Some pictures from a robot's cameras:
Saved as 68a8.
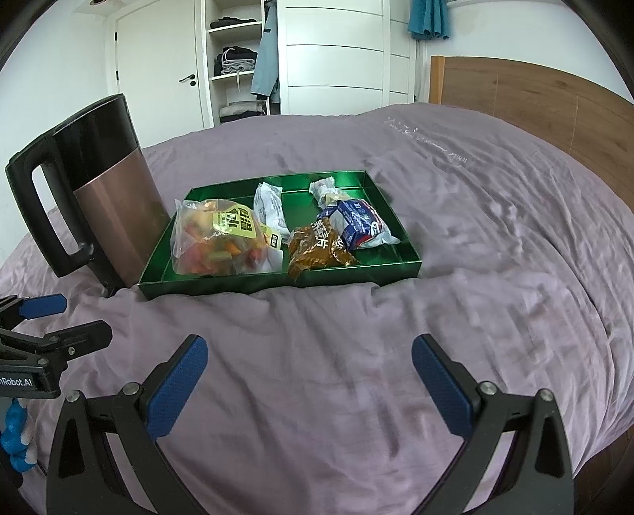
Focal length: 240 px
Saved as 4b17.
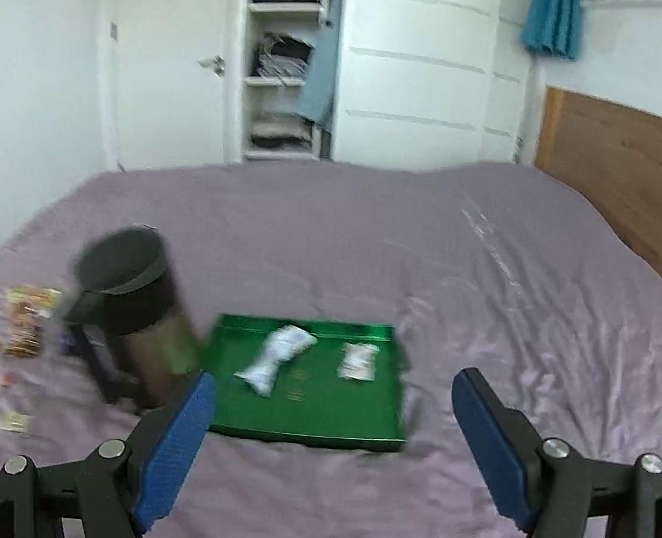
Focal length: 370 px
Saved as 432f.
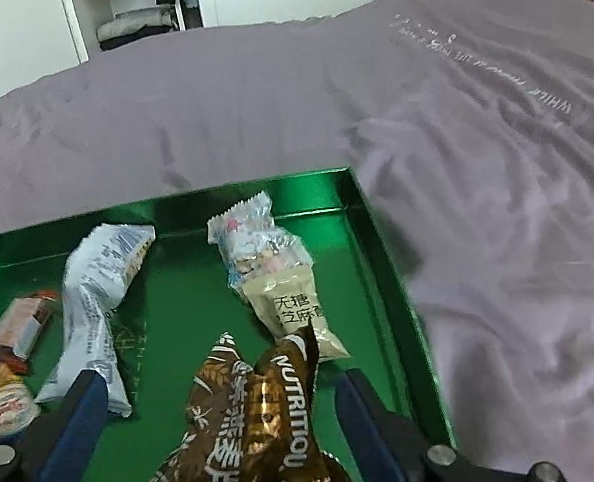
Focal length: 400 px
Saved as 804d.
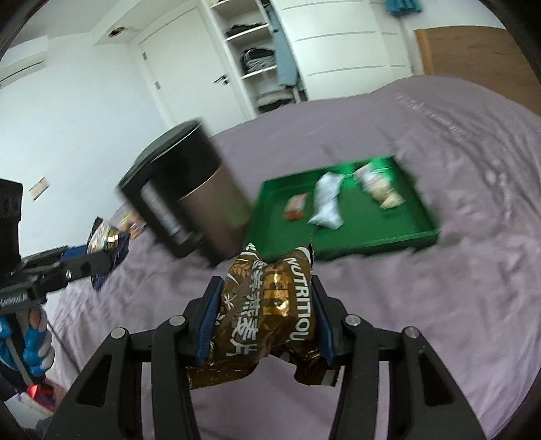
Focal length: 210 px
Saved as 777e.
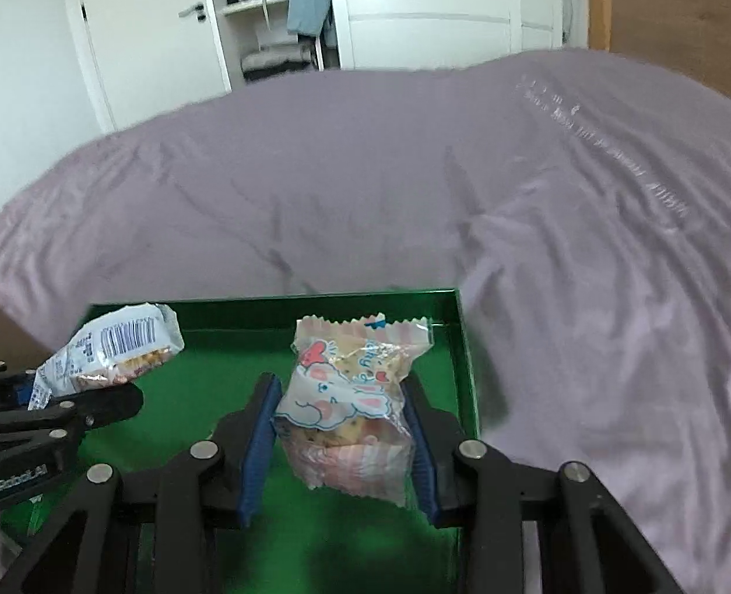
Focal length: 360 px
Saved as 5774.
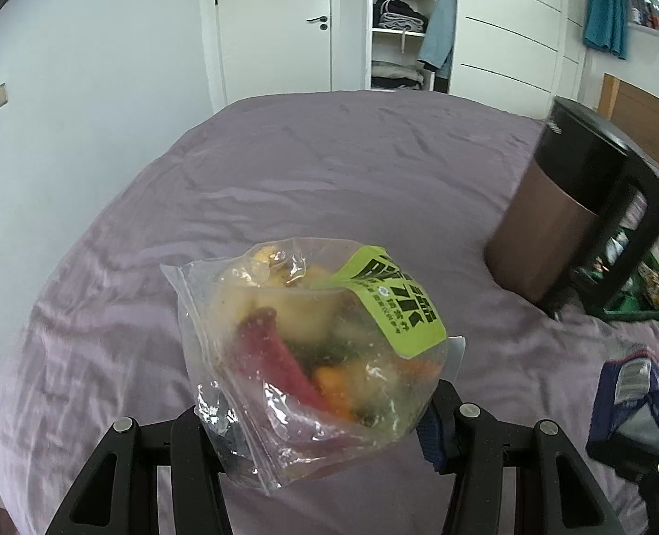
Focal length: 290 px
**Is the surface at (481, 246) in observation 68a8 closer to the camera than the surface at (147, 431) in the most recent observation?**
No.

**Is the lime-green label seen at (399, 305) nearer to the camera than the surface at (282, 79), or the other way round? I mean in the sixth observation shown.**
The lime-green label seen at (399, 305).

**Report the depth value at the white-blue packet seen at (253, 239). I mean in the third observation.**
23.5cm.

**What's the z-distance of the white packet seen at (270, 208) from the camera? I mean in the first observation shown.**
31.3cm.

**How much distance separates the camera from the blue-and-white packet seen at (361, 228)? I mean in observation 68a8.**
25.8cm.

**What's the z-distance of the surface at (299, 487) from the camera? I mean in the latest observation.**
13.7cm.

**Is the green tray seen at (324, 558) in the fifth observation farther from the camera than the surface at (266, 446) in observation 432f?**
Yes.

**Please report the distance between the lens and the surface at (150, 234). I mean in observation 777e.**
35.0cm.

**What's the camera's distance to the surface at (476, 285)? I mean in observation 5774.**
26.3cm.

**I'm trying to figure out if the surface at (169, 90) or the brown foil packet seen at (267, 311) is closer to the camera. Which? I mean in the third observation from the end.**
The brown foil packet seen at (267, 311).

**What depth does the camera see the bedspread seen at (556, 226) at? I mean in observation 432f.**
24.5cm.

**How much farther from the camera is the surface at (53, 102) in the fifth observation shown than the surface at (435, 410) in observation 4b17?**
74.8cm.

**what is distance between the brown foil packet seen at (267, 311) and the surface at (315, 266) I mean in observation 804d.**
21.8cm.

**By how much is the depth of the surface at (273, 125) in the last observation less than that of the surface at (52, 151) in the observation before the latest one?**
66.8cm.

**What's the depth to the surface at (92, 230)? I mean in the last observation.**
34.5cm.

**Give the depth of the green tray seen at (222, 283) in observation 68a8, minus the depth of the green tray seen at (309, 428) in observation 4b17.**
-26.0cm.

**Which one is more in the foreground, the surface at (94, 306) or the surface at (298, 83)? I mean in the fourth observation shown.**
The surface at (94, 306).

